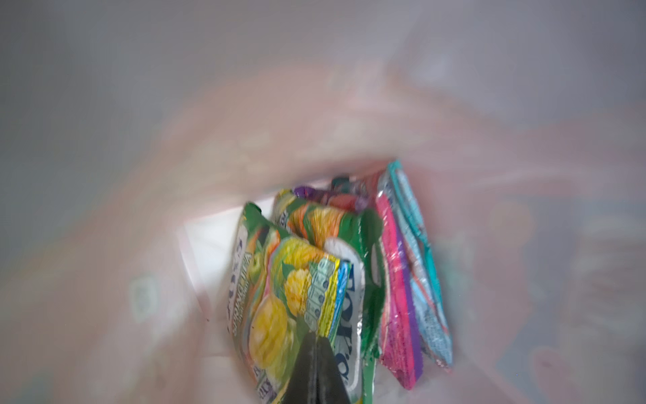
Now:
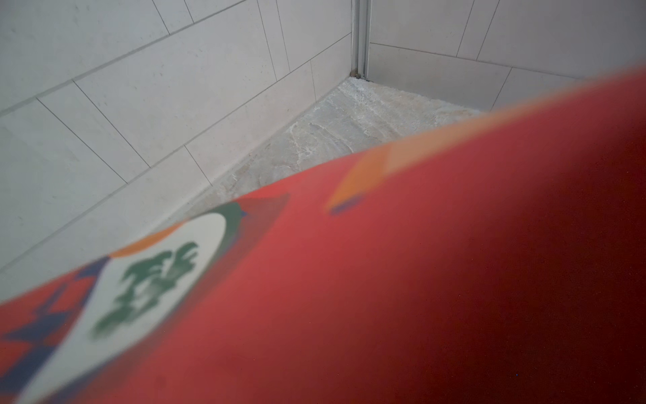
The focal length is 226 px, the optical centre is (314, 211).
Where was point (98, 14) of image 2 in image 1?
out of view
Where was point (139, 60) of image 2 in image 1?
out of view
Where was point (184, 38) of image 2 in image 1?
out of view
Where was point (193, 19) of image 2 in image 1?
out of view
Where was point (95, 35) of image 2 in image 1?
out of view
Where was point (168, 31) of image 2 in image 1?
out of view
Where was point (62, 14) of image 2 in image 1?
out of view
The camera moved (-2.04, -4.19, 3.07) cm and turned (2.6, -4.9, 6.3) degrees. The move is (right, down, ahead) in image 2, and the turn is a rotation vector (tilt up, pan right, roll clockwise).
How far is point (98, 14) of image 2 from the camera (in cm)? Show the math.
Same point in image 1: out of view, so can't triangulate
Depth ≈ 24.2 cm
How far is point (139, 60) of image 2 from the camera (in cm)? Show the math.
Same point in image 1: out of view, so can't triangulate
Depth ≈ 28.2 cm
